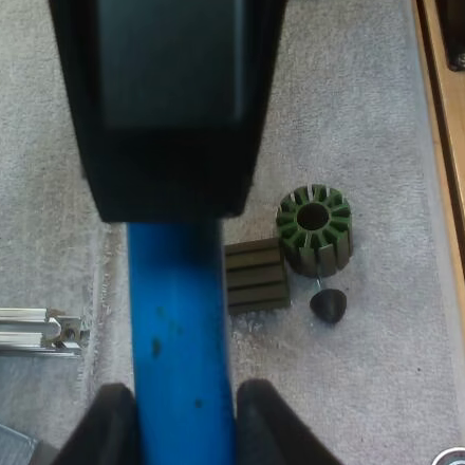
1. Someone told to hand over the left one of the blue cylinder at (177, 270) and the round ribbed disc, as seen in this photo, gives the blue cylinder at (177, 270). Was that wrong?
No.
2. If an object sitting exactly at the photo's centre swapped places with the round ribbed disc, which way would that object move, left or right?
Right.
